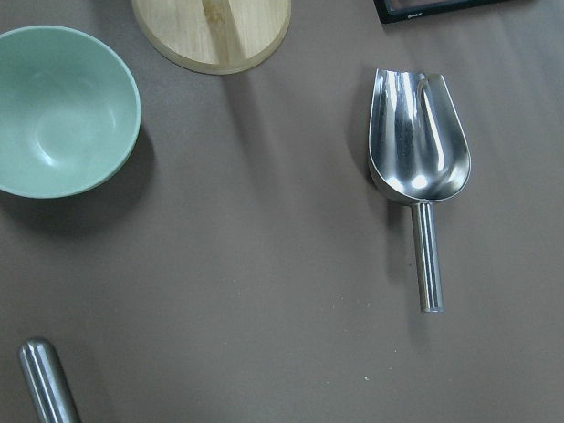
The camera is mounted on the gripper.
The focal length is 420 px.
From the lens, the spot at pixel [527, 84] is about 0.453 meters away.
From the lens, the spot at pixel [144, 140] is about 0.381 meters away.
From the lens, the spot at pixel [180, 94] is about 0.392 meters away.
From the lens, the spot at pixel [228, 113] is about 0.396 meters away.
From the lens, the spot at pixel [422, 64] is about 0.435 meters away.
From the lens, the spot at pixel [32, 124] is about 0.356 meters away.
